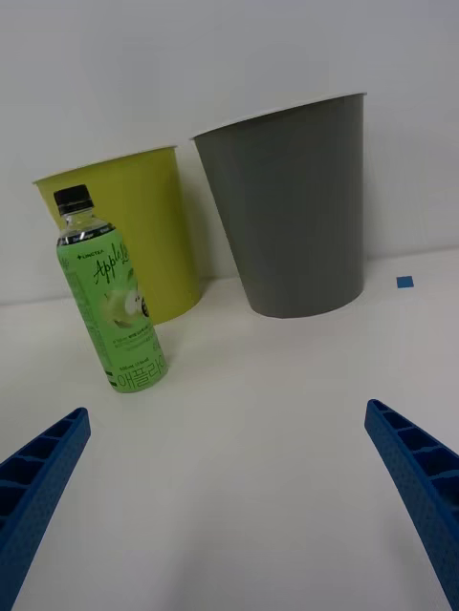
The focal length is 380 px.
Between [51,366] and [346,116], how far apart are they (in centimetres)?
46.1

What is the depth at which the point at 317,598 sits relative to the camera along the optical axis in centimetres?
18.1

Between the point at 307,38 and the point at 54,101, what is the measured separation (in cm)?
40.0

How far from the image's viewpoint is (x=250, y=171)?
1.272ft

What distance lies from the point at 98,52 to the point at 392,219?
501 mm

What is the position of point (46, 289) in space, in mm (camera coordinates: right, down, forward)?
(-378, -35, 775)

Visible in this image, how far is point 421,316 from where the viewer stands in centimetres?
39.6

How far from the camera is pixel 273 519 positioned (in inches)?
8.80

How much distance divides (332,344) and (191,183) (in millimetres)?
362

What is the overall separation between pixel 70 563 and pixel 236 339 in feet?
0.892

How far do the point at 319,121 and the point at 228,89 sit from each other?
23.1 centimetres

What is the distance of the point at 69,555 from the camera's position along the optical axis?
0.233 metres

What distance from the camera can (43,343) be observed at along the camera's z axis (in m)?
0.578

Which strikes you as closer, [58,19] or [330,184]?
[330,184]

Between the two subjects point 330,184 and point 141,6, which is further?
point 141,6

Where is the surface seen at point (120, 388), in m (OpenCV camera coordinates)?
(-0.111, 0.085, 0.387)

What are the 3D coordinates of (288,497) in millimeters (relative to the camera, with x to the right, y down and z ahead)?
(38, 121, 235)

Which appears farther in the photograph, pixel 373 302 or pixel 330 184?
pixel 373 302

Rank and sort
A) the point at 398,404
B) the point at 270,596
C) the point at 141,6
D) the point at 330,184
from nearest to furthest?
1. the point at 270,596
2. the point at 398,404
3. the point at 330,184
4. the point at 141,6

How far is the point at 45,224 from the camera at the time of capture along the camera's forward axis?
0.704 meters

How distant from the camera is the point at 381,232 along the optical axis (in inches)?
22.35

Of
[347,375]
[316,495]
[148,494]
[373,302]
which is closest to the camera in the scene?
[316,495]

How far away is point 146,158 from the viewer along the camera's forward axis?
0.469 metres
